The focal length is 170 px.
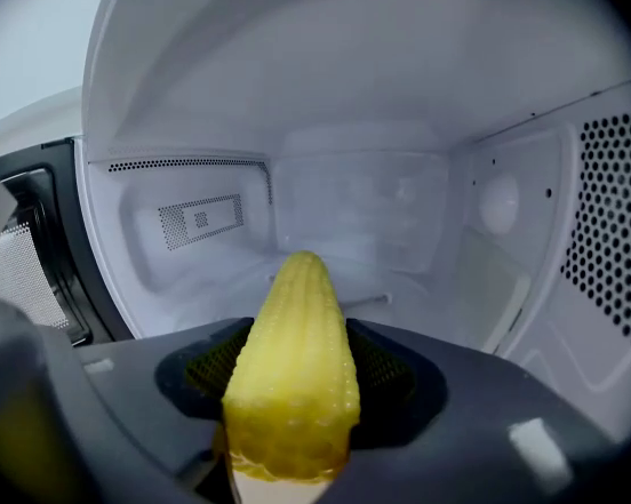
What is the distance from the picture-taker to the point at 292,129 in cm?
18.3

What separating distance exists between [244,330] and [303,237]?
260 millimetres

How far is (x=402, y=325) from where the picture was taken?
16.5cm

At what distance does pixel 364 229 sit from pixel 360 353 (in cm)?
22.1

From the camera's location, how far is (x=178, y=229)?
18.3 centimetres

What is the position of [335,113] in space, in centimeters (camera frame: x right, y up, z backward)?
(2.4, 14.5, -15.0)

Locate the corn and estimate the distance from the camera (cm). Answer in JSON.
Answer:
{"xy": [292, 375], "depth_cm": 6.2}

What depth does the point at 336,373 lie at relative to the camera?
6.5 centimetres

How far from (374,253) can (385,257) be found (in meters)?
0.019

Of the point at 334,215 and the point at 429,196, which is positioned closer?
the point at 429,196

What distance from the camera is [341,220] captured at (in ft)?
0.940

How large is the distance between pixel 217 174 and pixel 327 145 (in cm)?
16.1

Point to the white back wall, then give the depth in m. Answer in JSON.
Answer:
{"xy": [357, 201], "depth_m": 0.260}

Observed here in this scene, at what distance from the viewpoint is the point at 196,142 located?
0.458ft

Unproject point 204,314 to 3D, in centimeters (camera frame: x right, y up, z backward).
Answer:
(-13.0, -7.7, -17.5)

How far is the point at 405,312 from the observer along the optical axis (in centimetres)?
18.1

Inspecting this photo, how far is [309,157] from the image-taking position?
248 millimetres

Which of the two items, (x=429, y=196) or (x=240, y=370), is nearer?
(x=240, y=370)

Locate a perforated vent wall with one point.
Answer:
[620,225]
